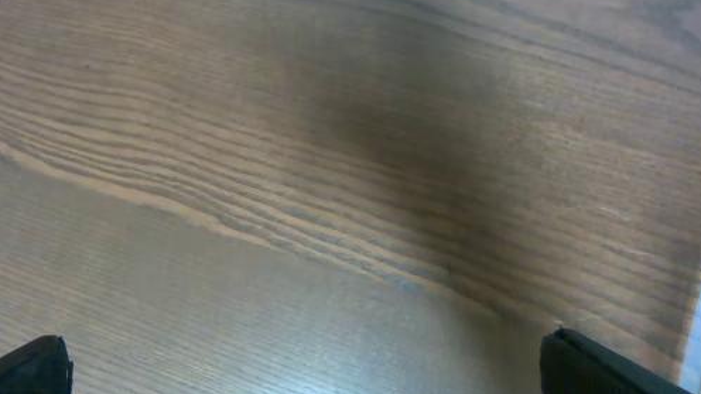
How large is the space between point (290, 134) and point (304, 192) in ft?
0.149

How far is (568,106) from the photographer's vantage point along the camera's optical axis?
344 millimetres

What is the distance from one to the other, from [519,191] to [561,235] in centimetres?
4.0

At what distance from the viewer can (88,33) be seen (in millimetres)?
356

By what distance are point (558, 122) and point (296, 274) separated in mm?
218

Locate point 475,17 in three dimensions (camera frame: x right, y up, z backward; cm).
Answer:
(9.6, 13.9, -35.9)

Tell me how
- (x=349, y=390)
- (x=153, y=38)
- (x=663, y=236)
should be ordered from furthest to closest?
(x=153, y=38)
(x=663, y=236)
(x=349, y=390)

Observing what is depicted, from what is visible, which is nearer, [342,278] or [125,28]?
[342,278]

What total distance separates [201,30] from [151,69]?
0.165 ft

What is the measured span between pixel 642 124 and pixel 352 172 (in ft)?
0.690

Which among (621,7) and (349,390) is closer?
(349,390)

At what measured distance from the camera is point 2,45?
354 mm

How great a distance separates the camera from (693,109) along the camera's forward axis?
0.344 meters

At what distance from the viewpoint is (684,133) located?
33.9cm

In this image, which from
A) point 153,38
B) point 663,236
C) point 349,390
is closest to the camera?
point 349,390

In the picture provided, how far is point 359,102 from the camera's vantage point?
34.4 centimetres

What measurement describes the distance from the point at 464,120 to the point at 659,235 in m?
0.151

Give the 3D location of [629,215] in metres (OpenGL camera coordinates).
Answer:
(0.191, -0.013, -0.327)

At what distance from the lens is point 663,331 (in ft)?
1.021

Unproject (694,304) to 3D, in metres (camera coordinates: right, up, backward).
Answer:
(0.224, -0.070, -0.315)

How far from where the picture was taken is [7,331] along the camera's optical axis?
1.012ft

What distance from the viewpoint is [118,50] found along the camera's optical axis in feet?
1.157

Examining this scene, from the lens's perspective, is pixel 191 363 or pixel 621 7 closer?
pixel 191 363
